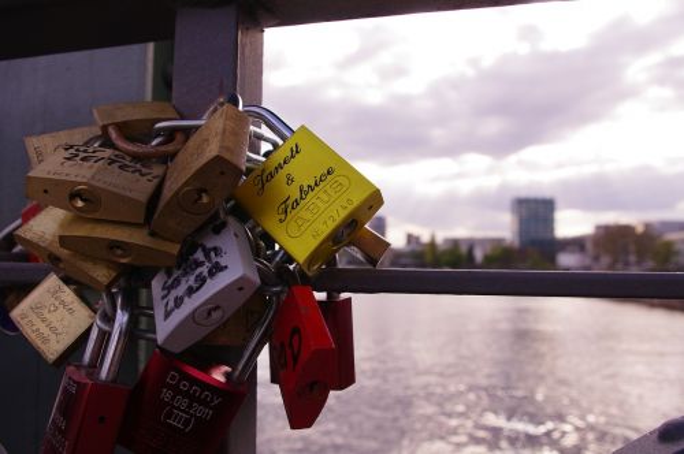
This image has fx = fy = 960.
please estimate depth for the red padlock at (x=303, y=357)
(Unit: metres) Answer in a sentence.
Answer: From the lens, the red padlock at (x=303, y=357) is about 0.342 metres away.
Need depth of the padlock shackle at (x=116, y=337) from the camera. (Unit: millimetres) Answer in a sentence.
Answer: The padlock shackle at (x=116, y=337) has a depth from the camera of 395 millimetres.
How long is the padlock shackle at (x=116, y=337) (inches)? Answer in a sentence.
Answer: Measured end to end, the padlock shackle at (x=116, y=337) is approximately 1.6 inches.
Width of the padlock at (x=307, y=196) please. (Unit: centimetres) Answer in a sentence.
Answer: To fit around the padlock at (x=307, y=196), the fingers should spread 4.1 centimetres.
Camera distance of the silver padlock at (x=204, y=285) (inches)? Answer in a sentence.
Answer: The camera sees the silver padlock at (x=204, y=285) at a depth of 14.2 inches.
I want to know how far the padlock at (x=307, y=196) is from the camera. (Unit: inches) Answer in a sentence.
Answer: The estimated depth of the padlock at (x=307, y=196) from the camera is 14.6 inches.
